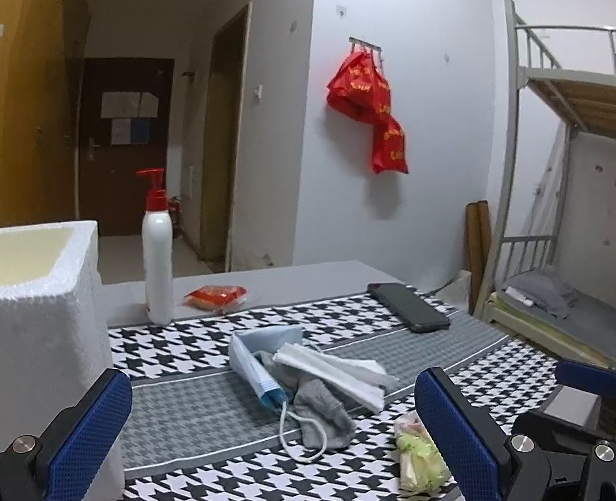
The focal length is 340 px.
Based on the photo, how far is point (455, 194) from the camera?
212.3 cm

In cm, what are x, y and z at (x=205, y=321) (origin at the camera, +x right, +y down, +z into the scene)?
(-13.8, 9.6, 44.2)

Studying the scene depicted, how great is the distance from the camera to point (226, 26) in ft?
7.288

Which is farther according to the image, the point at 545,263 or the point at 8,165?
the point at 545,263

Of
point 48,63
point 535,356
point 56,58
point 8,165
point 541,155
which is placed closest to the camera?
point 535,356

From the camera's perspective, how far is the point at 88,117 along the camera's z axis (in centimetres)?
295.7

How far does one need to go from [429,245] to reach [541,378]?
180.5 cm

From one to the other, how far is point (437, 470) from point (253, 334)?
223mm

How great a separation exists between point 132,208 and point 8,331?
12.790 feet

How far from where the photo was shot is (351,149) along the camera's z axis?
159.6 centimetres

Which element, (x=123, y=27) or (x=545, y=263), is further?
(x=123, y=27)

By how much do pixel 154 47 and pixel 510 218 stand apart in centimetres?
386.8

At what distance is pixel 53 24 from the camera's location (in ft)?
4.162

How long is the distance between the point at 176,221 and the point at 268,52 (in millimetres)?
2435

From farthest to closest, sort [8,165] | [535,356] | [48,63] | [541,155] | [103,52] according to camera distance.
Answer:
[103,52], [541,155], [48,63], [8,165], [535,356]

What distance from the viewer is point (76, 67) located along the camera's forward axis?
2378 mm

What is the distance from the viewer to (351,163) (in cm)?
161.7

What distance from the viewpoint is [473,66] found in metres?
1.935

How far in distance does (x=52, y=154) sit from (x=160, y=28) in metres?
2.232

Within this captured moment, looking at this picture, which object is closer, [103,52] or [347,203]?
[347,203]

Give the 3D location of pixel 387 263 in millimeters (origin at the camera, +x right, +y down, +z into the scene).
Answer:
(460, 70, 1936)

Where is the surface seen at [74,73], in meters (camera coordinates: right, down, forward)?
(-2.119, -1.717, 2.348)

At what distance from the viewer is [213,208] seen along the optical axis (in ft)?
9.431
